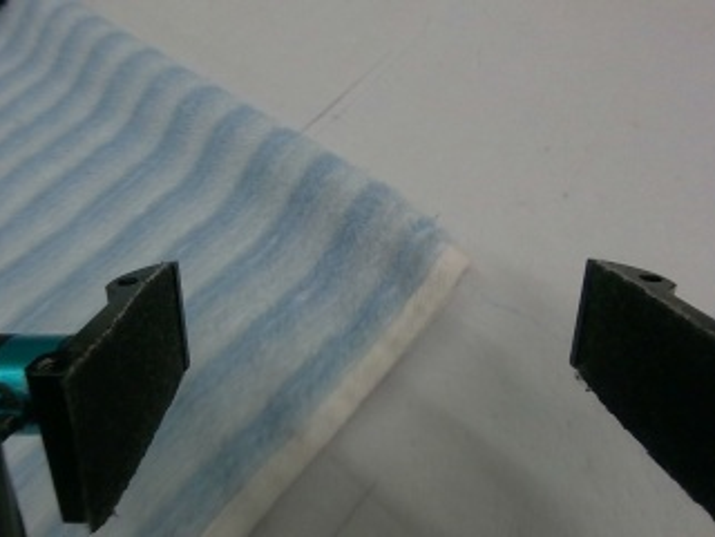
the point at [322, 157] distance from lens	0.165 m
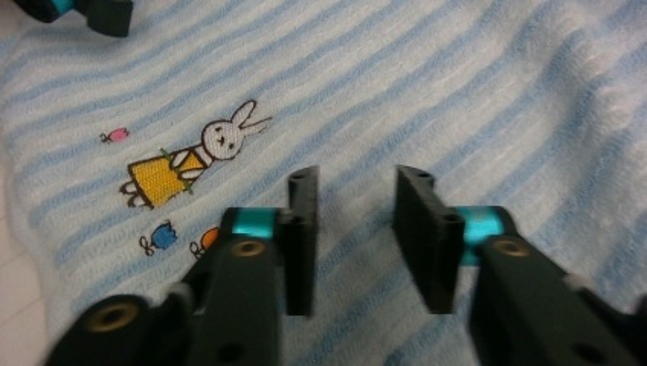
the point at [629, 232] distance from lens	0.121 m
